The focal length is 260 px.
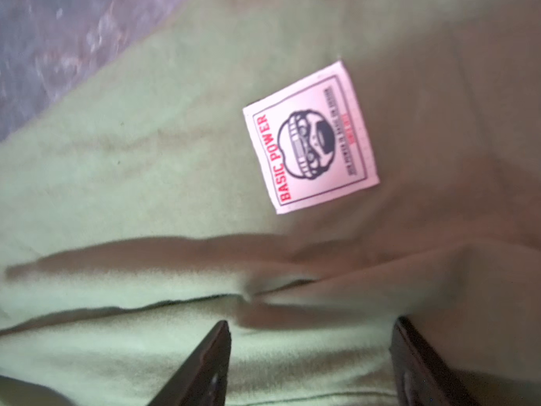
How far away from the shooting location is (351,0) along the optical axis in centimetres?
8.6

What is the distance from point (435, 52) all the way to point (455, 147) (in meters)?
0.030

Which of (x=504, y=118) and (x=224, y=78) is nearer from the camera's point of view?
(x=504, y=118)

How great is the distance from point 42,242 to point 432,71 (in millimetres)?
233

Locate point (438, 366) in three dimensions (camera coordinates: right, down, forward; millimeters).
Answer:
(46, 41, 68)

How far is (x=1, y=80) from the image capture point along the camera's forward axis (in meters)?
0.211

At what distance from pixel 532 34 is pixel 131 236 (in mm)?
181

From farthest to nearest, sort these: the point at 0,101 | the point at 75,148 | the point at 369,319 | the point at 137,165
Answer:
the point at 0,101 > the point at 75,148 > the point at 137,165 > the point at 369,319

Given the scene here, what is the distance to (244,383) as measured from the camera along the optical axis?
4.96 inches

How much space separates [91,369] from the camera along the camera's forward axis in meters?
0.173

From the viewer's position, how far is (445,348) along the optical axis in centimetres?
8.5

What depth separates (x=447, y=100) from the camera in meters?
0.077

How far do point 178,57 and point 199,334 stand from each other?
0.123 meters

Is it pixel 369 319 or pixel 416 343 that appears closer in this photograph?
pixel 416 343

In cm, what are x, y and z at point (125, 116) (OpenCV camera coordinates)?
(-7.3, -4.2, 14.7)

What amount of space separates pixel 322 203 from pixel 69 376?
187 millimetres

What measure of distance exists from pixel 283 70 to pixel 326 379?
0.117 metres

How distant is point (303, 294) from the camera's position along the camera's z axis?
107 mm

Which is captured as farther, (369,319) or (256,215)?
(256,215)

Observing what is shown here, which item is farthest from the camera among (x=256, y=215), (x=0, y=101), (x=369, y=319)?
(x=0, y=101)

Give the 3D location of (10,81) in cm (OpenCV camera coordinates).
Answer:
(-17.6, -7.9, 20.5)

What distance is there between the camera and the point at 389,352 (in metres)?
0.096

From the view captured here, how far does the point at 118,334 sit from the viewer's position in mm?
158
